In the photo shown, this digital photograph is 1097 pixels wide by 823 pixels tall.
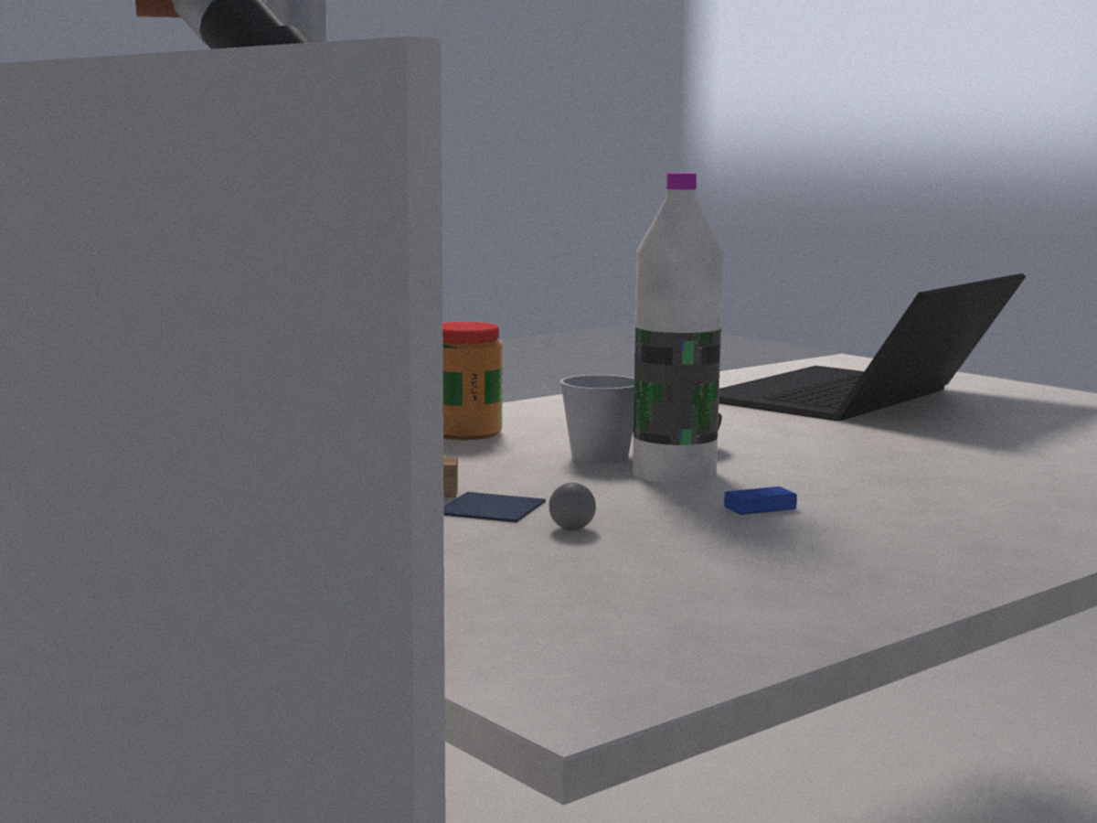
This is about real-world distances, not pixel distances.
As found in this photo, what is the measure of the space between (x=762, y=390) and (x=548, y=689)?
3.541 feet

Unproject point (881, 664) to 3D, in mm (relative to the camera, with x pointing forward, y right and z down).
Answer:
(1051, 235, 178)

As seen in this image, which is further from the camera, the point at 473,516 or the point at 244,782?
the point at 473,516

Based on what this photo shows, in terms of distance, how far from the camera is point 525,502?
1.429 metres

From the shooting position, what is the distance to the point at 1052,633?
3.126 m

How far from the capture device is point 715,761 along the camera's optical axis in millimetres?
2487

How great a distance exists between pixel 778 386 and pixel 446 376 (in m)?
0.530

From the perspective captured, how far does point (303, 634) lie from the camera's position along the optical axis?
0.854 m

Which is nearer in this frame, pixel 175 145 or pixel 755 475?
pixel 175 145

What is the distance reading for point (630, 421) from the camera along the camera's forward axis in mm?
1607

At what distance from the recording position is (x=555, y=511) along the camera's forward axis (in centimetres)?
132.9

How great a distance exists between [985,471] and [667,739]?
2.577 feet

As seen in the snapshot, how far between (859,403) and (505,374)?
4.431 metres

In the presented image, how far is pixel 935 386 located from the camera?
6.668ft

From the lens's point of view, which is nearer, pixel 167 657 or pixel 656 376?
pixel 167 657

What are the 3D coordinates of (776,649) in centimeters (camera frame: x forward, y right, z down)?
(104.5, 16.0, 16.7)

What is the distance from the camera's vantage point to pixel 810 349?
6.990 m
